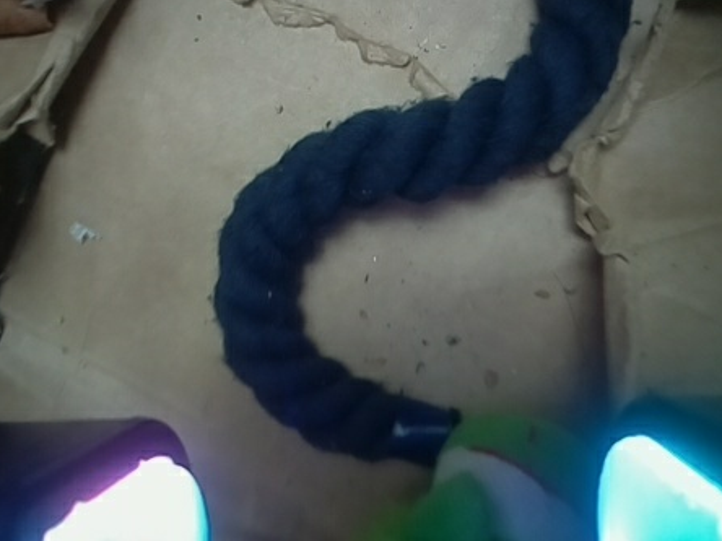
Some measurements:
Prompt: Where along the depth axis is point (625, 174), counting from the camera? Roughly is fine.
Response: roughly 11 cm

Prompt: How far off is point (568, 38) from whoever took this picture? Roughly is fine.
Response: roughly 10 cm

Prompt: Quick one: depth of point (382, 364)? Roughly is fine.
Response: roughly 12 cm

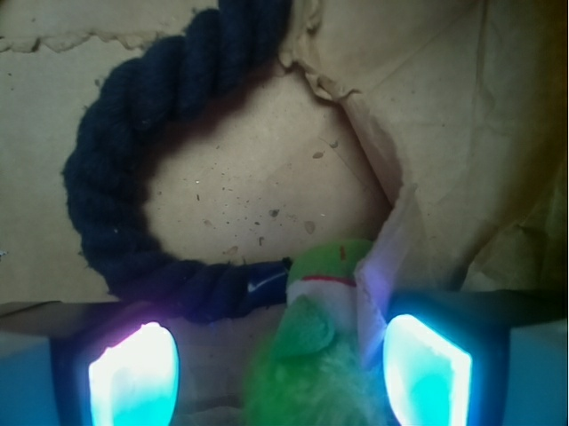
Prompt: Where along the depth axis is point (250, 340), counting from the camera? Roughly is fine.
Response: roughly 9 cm

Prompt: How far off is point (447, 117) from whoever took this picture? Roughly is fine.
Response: roughly 9 cm

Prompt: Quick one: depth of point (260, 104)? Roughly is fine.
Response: roughly 9 cm

